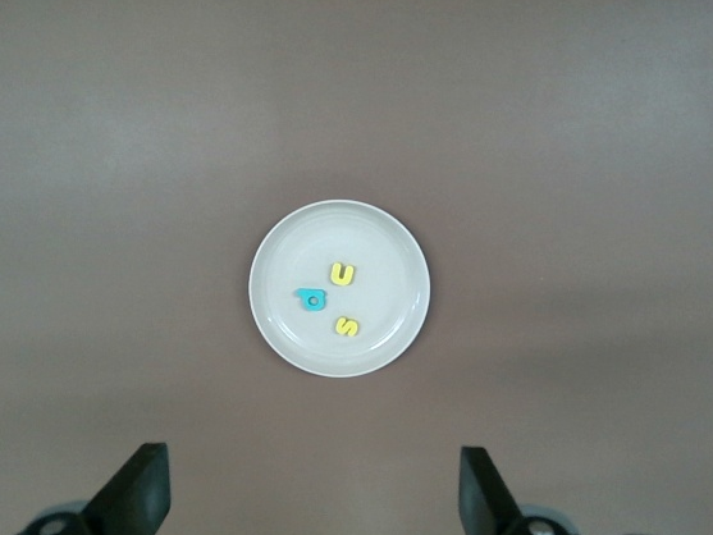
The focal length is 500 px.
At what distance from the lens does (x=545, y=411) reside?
58.4 centimetres

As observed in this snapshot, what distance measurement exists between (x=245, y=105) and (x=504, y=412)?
1.511 feet

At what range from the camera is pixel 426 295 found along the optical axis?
21.54 inches

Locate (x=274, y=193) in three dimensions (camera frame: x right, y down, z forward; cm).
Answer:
(-9.1, -8.2, 55.3)

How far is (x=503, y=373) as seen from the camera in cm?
57.8

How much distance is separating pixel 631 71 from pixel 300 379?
0.500 meters

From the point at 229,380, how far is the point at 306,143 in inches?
11.37

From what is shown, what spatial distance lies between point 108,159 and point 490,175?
0.426 metres

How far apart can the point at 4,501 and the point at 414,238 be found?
606mm

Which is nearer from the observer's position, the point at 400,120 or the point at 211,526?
the point at 400,120

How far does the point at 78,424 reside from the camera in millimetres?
593

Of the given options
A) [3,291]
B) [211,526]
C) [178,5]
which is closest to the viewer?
[178,5]

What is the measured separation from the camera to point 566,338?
1.877ft

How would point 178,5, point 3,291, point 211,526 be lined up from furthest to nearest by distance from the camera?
point 211,526, point 3,291, point 178,5

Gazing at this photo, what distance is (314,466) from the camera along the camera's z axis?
597 millimetres

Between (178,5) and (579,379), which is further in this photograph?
(579,379)

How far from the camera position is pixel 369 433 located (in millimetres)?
591

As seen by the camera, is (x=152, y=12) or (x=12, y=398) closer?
(x=152, y=12)

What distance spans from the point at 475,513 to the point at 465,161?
0.465 m

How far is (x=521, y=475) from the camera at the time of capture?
59.5 cm

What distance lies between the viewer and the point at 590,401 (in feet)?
1.908

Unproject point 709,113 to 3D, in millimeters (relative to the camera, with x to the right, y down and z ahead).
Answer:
(382, -167, 538)

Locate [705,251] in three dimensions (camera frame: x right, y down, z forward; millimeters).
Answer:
(394, -18, 558)
